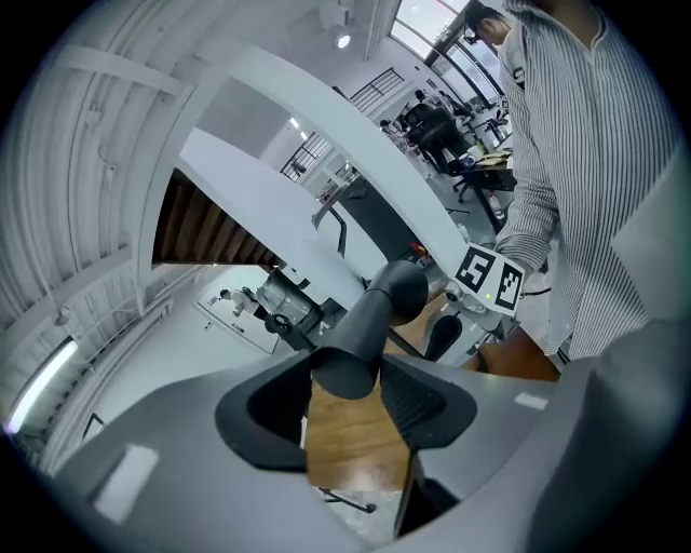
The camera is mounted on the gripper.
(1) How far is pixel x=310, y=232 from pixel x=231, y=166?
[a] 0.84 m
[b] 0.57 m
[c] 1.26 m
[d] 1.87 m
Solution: c
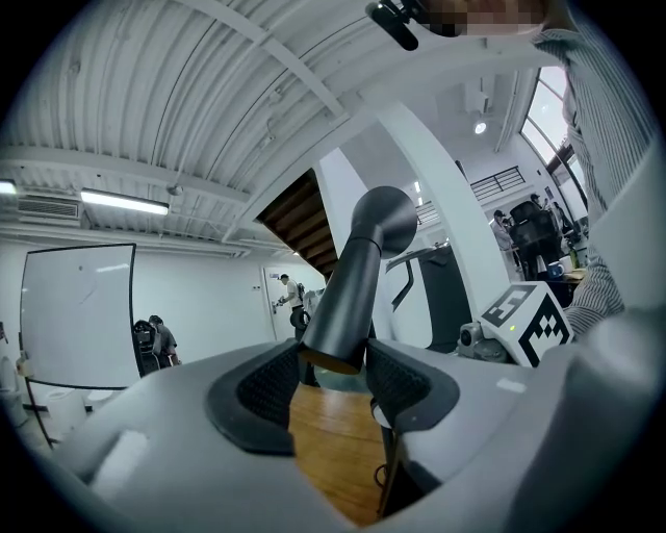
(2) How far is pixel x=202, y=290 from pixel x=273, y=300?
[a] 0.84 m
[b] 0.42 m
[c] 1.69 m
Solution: c
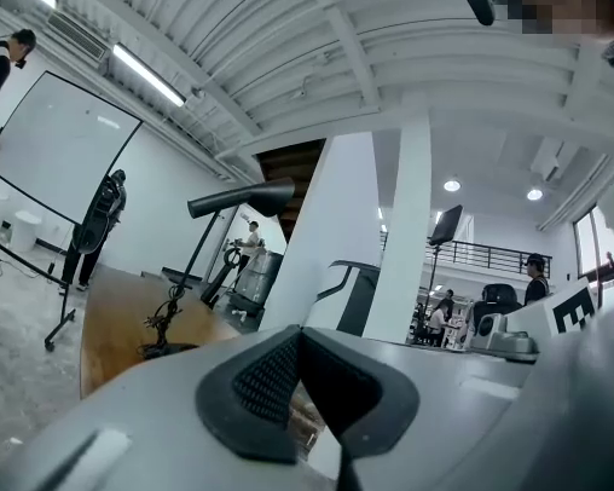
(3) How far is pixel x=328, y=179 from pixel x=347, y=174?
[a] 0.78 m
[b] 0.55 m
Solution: b
